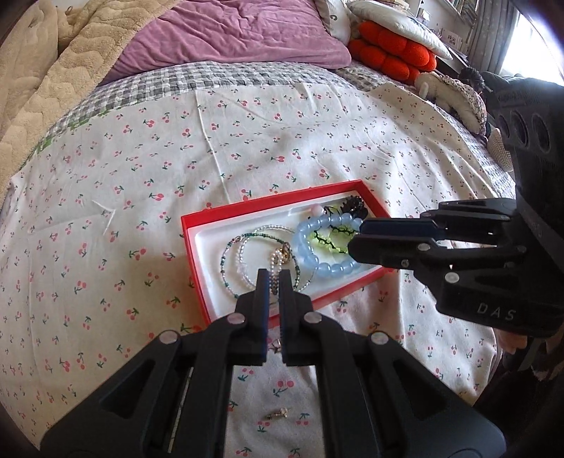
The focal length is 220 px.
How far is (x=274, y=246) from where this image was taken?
175mm

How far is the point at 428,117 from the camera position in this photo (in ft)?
1.314

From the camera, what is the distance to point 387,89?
0.423 metres

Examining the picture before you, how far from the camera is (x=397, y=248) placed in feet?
0.342

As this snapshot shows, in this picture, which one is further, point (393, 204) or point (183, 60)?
point (183, 60)

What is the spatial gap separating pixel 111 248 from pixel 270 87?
367mm

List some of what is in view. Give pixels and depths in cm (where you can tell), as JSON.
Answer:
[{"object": "small pearl earring", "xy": [275, 267]}, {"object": "red box", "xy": [197, 267], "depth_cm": 14.7}, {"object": "blue bead bracelet", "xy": [317, 260]}]

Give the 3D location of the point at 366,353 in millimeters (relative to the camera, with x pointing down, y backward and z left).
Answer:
(46, -61, -33)

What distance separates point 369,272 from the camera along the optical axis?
0.153 metres

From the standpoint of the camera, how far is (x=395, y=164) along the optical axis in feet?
1.053

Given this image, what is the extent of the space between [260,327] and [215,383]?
0.030 m

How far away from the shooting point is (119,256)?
0.557 ft

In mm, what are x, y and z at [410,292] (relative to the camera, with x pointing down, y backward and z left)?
(80, -200, -154)

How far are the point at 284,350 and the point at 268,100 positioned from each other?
381mm

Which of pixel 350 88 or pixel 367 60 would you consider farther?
pixel 367 60

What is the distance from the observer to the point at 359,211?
196 millimetres

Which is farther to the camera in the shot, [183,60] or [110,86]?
[183,60]

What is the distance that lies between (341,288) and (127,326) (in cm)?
17.5
